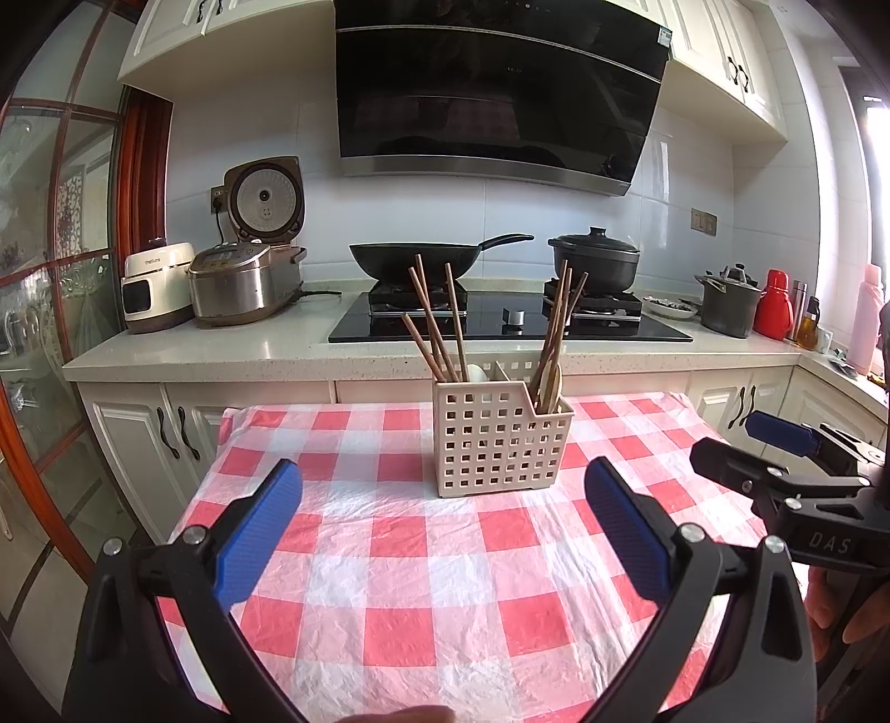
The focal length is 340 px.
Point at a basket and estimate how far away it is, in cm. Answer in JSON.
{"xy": [493, 442], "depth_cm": 34.4}
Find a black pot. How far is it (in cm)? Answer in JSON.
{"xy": [610, 262], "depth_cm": 70.9}
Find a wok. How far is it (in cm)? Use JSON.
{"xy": [384, 262], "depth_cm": 69.0}
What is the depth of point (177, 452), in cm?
57.6
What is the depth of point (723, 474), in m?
0.110
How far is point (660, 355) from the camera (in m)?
0.571
